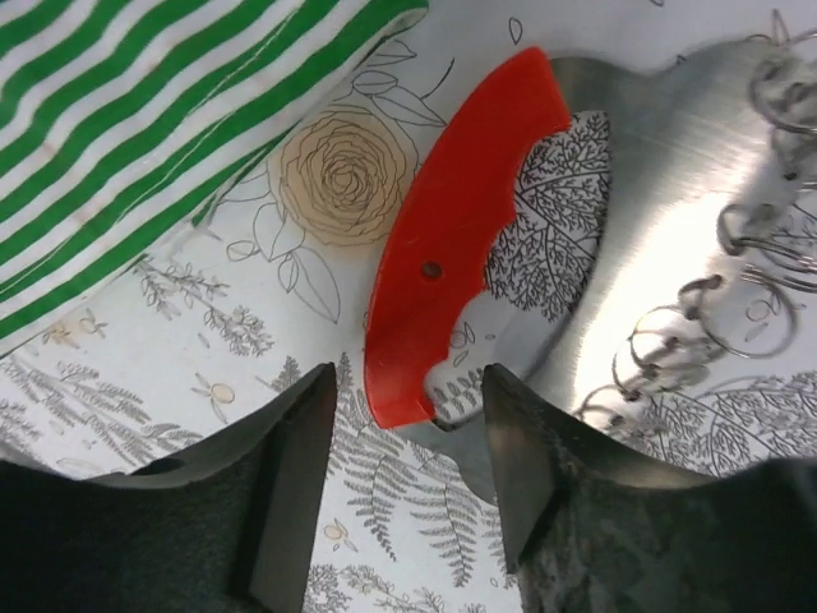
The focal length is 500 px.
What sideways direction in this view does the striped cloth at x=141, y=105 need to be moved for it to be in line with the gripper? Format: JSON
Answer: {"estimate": "right"}
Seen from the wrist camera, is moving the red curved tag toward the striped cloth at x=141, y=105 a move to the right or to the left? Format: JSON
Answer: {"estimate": "left"}
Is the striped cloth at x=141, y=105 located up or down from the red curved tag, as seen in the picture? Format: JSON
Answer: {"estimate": "up"}
